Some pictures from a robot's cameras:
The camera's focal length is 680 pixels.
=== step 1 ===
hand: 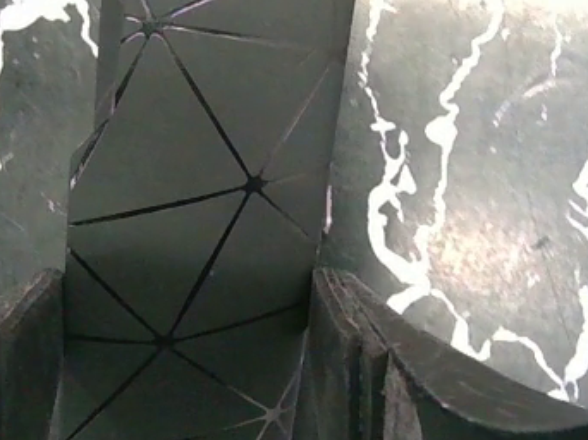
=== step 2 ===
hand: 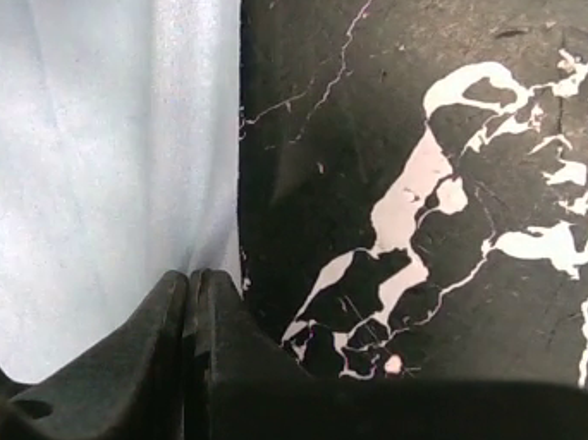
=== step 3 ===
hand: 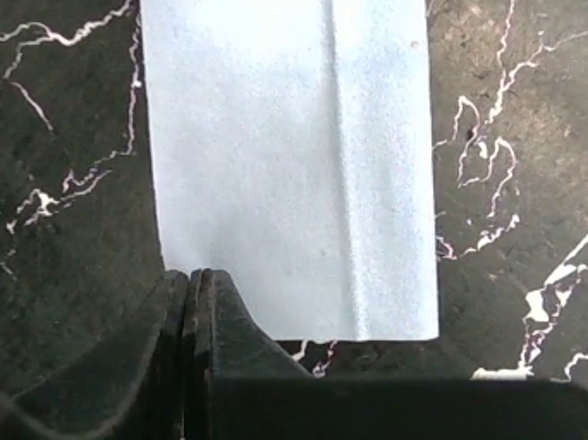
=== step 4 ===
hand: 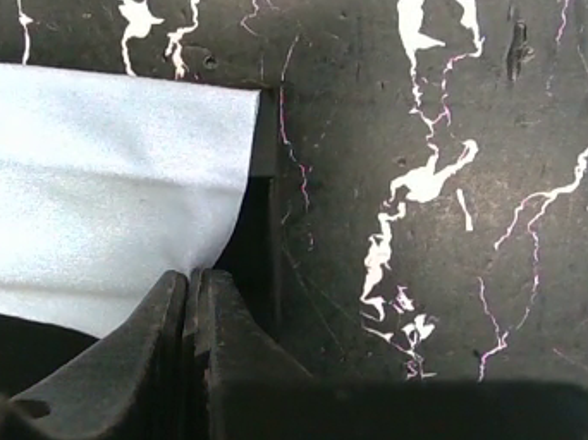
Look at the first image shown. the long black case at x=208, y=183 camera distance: 13.5 centimetres
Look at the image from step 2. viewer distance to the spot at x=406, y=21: 15.7 centimetres
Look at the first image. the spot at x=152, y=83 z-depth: 12.8 centimetres
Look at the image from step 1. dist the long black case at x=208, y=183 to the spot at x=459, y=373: 6.6 centimetres
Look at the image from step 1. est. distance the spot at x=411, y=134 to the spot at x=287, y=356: 6.7 centimetres
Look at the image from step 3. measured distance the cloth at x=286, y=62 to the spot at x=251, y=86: 1.0 centimetres
